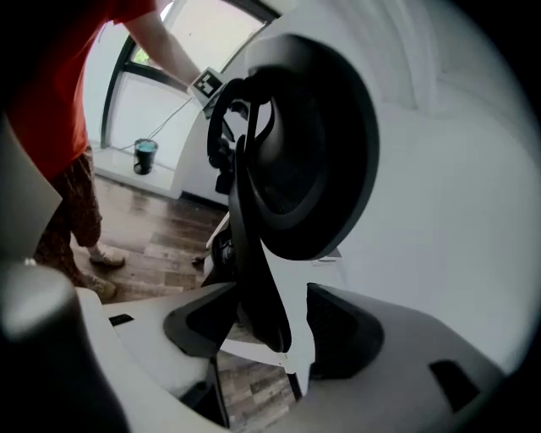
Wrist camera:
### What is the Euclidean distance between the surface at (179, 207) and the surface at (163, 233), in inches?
roughly 13.0 in

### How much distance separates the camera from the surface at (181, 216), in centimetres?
roughly 106.4 cm

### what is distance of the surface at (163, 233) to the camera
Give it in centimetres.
roughly 86.4 cm

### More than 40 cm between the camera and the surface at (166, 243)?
yes

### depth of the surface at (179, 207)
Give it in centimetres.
roughly 110.0 cm

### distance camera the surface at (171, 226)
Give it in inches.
roughly 37.3 in

